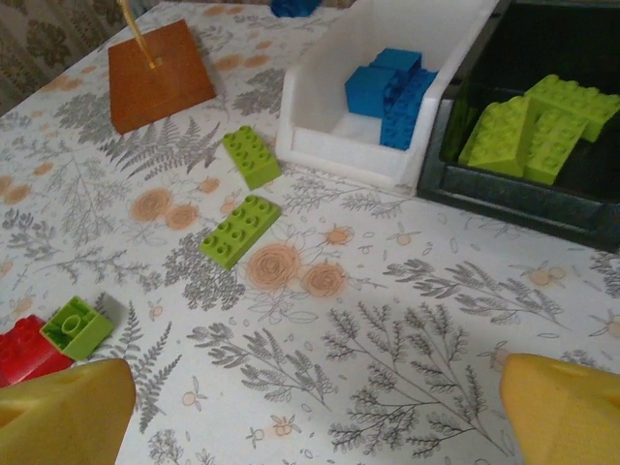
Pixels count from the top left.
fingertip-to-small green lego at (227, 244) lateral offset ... 7 cm to the left
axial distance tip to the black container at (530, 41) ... 27 cm
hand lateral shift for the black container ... 18 cm to the right
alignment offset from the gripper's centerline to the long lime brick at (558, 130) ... 18 cm to the right and 2 cm up
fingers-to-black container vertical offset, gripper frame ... 8 cm up
